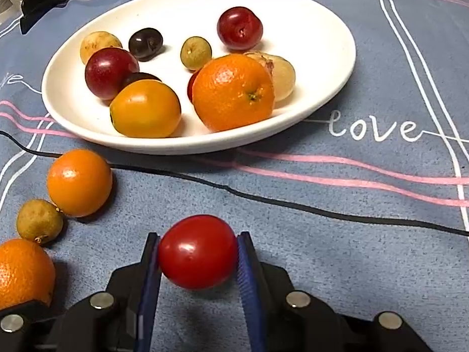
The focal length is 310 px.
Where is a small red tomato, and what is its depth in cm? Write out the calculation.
Location: (198, 251)
Opposite edges: (163, 272), (233, 234)
Apparent size = sqrt((233 - 163)**2 + (272 - 234)**2) = 80 px
Actual size ~ 2.9 cm
Depth = focal length * actual size / apparent size = 310 * 2.9 / 80 = 11.2 cm
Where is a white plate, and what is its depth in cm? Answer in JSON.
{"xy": [301, 31], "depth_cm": 24.9}
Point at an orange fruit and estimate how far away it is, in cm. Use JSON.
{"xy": [19, 274], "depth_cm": 11.6}
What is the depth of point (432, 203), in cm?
13.3
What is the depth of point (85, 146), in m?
0.209
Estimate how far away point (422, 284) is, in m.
0.110
